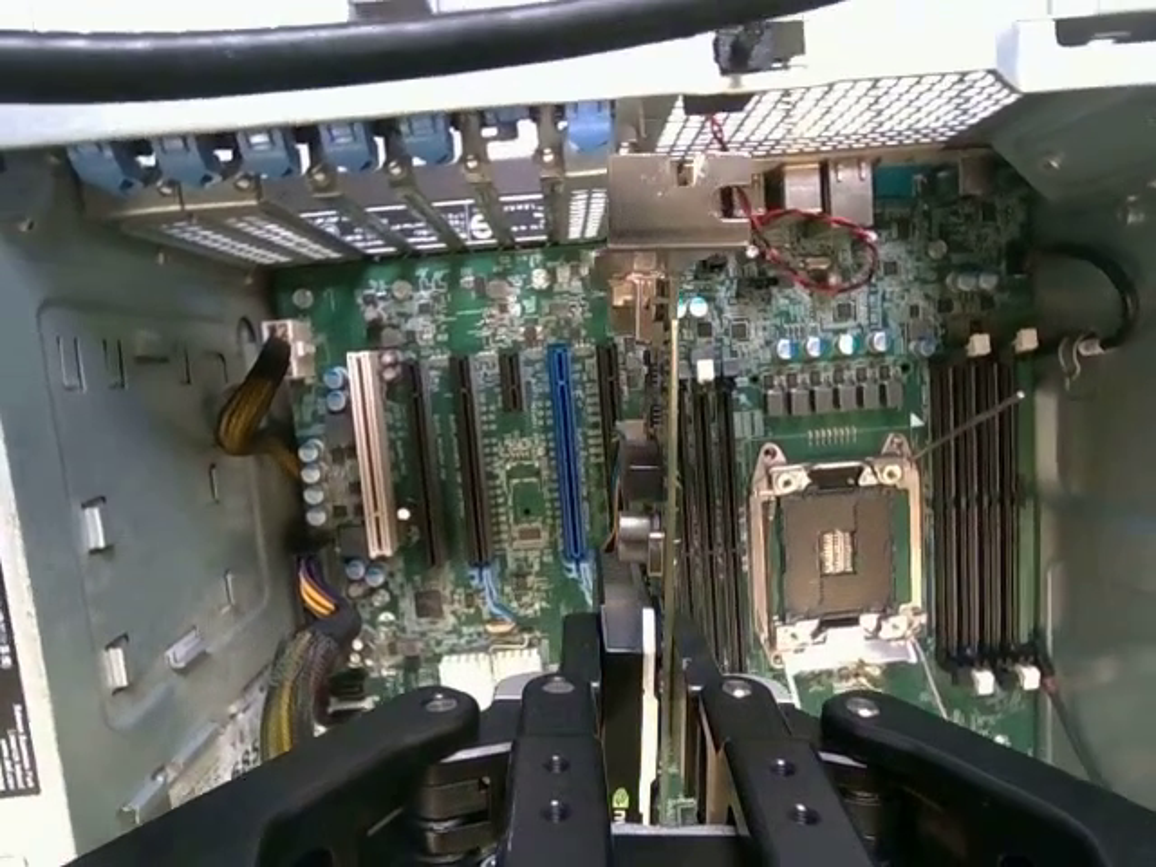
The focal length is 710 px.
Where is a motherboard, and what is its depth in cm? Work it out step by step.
Pixel: (475, 392)
Endpoints: (302, 465), (1031, 457)
Size in pixels = √((1031 - 302)² + (465 - 457)²) = 729 px
Real size ≈ 32.0 cm
Depth = focal length · real size / size in pixels = 710 · 32.0 / 729 = 31.2 cm
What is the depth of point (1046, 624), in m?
0.315
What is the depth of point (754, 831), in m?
0.074
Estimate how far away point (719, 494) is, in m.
0.311
